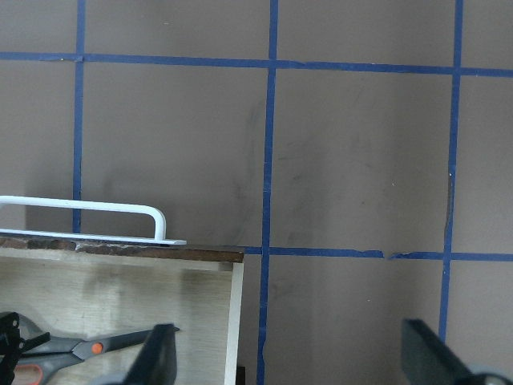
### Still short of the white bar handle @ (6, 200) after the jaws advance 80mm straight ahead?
Yes.

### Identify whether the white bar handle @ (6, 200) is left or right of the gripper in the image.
Left.

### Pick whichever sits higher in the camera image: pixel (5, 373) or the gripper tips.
The gripper tips.

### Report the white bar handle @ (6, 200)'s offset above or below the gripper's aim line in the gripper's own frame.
35mm up.

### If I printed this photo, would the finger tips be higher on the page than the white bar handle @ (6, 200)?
No.

